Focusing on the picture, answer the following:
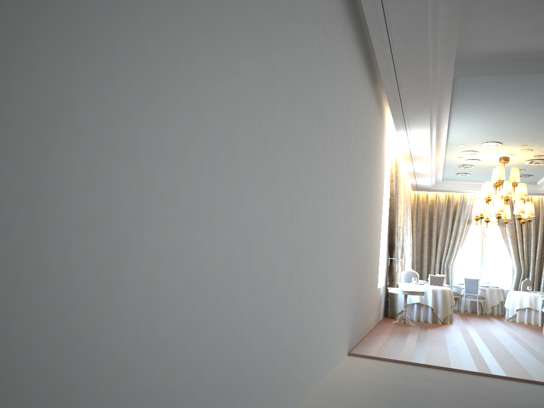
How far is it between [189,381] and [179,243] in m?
0.70

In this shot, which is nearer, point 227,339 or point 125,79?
point 125,79

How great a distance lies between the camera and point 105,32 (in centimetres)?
158

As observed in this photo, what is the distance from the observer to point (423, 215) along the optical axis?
57.3ft

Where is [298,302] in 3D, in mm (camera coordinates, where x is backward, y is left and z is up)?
(-4040, -226, -841)

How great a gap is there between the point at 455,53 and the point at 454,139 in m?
4.84

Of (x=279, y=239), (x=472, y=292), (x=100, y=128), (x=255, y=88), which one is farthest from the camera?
(x=472, y=292)

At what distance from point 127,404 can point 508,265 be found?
1728 centimetres

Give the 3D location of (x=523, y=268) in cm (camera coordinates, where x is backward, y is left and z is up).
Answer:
(-1590, -849, -216)

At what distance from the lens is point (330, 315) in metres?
5.38

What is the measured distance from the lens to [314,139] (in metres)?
4.31

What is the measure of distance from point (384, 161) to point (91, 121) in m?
9.00

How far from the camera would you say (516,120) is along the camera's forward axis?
9287mm

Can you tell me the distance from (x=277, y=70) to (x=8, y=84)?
87.7 inches

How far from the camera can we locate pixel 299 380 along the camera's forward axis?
420 cm

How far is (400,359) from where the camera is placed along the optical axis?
652 centimetres

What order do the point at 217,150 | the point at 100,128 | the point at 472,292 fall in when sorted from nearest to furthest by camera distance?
1. the point at 100,128
2. the point at 217,150
3. the point at 472,292

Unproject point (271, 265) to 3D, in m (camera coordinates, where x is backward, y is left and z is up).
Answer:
(-3.33, 0.00, -0.44)

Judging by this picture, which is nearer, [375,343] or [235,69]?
[235,69]

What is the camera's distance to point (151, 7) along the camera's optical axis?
1.82 m

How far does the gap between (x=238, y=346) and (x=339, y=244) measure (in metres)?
3.08

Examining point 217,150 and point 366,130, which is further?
point 366,130

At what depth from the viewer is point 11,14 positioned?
1.24 metres
